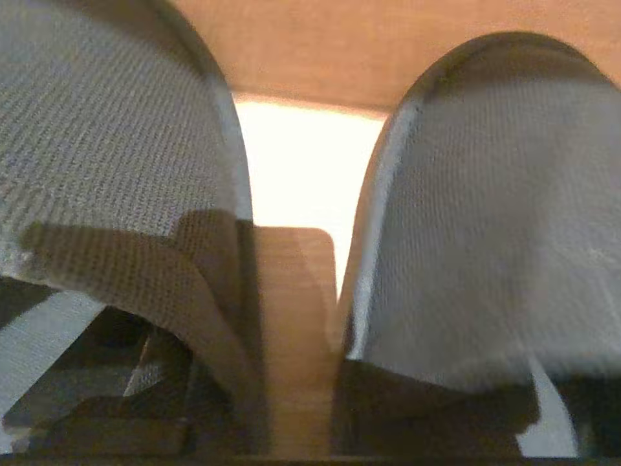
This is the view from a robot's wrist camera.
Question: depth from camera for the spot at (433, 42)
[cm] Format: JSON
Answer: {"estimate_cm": 17.1}

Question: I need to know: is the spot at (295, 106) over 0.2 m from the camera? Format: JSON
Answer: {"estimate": false}

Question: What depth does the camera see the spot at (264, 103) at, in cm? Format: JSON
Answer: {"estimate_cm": 15.5}

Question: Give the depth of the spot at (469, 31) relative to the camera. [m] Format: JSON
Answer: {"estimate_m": 0.175}

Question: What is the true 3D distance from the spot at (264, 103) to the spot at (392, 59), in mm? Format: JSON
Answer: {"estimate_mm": 56}

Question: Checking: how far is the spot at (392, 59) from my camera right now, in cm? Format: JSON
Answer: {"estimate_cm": 16.7}

